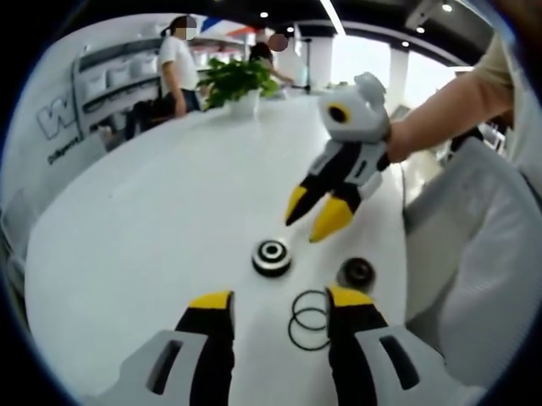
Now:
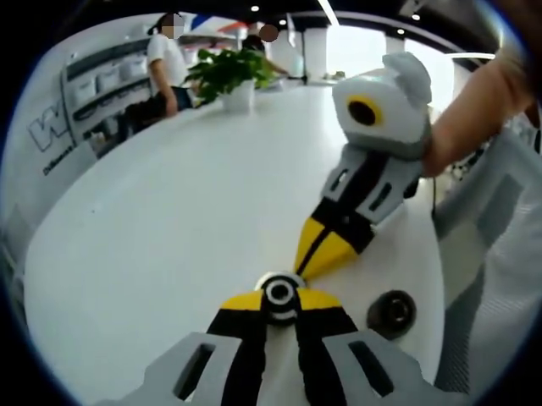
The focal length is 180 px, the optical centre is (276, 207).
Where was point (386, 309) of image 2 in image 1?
[349, 269]
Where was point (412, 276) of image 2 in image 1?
[376, 253]
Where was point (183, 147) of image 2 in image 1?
[194, 147]
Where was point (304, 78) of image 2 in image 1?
[307, 87]
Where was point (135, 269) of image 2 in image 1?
[154, 240]
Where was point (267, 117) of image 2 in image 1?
[269, 125]
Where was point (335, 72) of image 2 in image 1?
[339, 82]
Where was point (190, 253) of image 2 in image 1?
[204, 227]
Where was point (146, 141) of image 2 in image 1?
[157, 139]
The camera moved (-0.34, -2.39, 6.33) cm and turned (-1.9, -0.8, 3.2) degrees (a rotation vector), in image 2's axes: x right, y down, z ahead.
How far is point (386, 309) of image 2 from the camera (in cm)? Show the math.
Same point in image 1: (349, 269)
Lens distortion: too large to triangulate
Depth by eye ≈ 9.9 cm
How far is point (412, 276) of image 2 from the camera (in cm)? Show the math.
Same point in image 1: (376, 253)
Lens distortion: too large to triangulate
Depth by eye ≈ 13.2 cm
